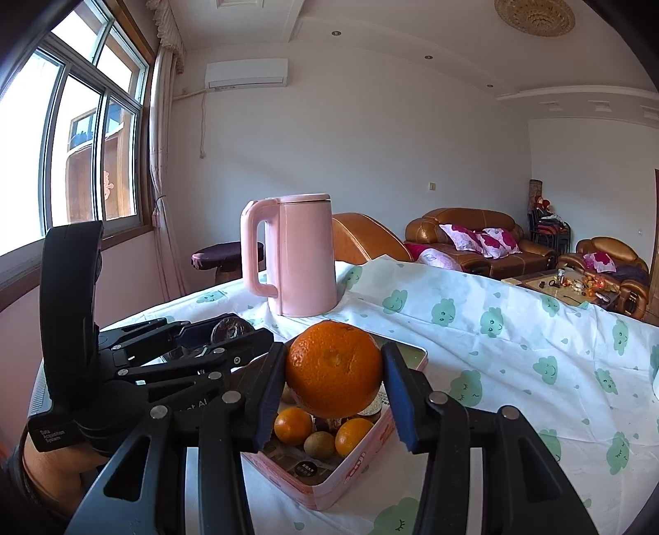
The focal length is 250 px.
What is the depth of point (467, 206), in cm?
292.9
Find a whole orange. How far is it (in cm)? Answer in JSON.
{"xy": [351, 433], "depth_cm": 18.1}
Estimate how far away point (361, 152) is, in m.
2.368
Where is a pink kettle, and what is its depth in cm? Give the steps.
Position in the image: (300, 288)
Endpoints: (284, 196), (292, 316)
Span in the image = sqrt((292 - 284)^2 + (316 - 196)^2) = 120 px
Actual span ≈ 21.1 cm
Depth = focal length * actual span / span in the image = 250 * 21.1 / 120 = 44.0 cm
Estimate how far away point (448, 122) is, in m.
2.509
